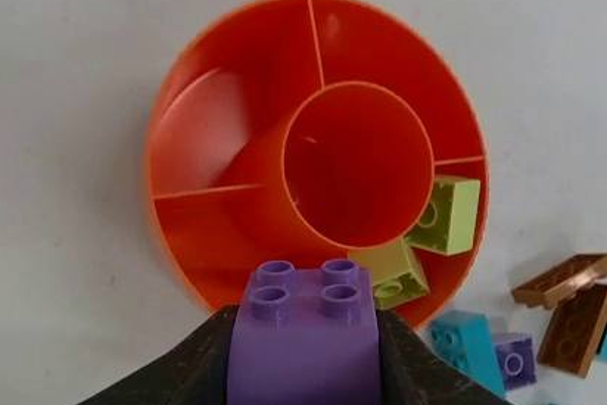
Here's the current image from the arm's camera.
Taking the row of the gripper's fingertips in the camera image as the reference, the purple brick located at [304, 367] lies below it.
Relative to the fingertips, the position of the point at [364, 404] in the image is lower.
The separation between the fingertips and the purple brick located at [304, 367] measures 3.2 cm.
